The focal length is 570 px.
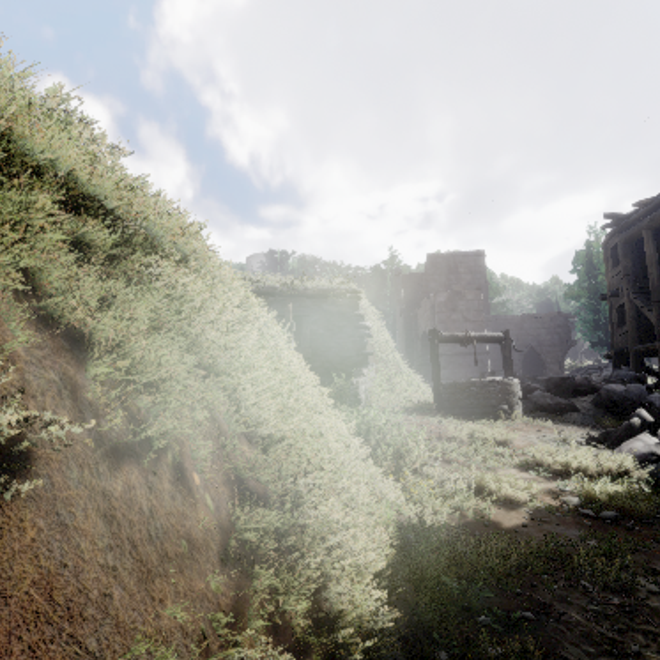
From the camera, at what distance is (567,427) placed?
488 inches

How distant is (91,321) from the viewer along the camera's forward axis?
2360 mm

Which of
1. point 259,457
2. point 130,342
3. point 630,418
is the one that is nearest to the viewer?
point 130,342

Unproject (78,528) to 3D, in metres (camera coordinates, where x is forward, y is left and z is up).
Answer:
(1.90, 0.81, -0.64)

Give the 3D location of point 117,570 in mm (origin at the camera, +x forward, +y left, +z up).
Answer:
(1981, 715, -809)

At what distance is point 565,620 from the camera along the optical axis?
419cm

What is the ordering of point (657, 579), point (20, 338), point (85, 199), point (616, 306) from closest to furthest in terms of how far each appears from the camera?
point (20, 338)
point (85, 199)
point (657, 579)
point (616, 306)

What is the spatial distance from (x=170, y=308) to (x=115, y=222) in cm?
58

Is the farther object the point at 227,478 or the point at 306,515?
the point at 306,515

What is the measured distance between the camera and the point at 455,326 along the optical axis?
31.1 metres

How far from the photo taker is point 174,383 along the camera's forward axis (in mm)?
2614

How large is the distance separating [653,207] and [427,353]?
17122 millimetres

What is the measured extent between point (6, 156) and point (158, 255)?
0.91 meters

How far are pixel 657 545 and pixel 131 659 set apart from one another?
5.52m

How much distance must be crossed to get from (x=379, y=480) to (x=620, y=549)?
93.2 inches

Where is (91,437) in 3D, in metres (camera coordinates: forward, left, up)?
(2.10, 0.86, -0.39)

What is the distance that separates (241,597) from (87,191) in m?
1.97

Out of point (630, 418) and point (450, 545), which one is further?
point (630, 418)

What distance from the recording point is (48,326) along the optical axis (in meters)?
2.18

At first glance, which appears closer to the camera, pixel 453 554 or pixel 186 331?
pixel 186 331

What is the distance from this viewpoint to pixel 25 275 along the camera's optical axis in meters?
2.15

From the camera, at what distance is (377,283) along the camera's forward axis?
2314 inches

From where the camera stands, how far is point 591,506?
654 cm
